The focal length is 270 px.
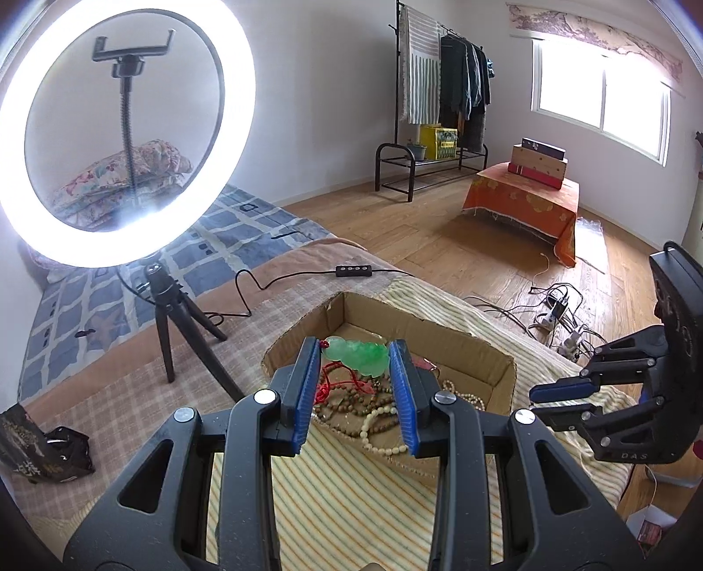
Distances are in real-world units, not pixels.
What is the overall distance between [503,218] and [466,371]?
4.813ft

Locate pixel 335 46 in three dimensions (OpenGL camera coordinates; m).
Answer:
(-0.118, 1.588, -1.356)

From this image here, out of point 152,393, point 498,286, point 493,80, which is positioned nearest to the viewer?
point 152,393

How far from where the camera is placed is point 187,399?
29.2cm

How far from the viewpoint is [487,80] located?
1699 mm

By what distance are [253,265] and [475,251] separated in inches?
42.09

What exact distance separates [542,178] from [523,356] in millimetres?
1627

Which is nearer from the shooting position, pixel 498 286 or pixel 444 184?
pixel 498 286

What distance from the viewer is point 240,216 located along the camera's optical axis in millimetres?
848

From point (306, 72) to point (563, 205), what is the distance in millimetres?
1735

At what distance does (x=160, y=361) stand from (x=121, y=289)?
35.1 centimetres

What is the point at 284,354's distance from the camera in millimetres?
318

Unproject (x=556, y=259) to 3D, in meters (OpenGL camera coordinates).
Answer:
(1.131, 0.096, -1.190)

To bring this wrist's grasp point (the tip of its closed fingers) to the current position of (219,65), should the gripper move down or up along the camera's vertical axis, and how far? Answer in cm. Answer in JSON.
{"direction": "up", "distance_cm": 22.6}

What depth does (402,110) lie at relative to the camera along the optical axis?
5.264 feet

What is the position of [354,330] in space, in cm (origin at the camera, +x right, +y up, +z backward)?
(0.3, -7.9, -39.6)

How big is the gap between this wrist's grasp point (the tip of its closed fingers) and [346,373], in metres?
0.216

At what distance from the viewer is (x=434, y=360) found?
1.127 ft

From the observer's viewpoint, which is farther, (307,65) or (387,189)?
(387,189)

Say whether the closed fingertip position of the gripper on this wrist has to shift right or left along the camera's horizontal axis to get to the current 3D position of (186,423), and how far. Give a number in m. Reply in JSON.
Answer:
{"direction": "left", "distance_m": 0.049}

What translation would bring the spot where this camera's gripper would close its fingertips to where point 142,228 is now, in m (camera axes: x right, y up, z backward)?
(-0.184, 0.078, -0.051)

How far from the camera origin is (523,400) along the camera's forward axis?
0.286m

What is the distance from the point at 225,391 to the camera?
1.028ft

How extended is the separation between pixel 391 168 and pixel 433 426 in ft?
7.699

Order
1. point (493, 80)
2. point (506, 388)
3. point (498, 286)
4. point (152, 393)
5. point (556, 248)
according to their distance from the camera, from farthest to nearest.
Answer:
point (493, 80)
point (556, 248)
point (498, 286)
point (152, 393)
point (506, 388)

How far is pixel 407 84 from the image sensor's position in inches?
57.84
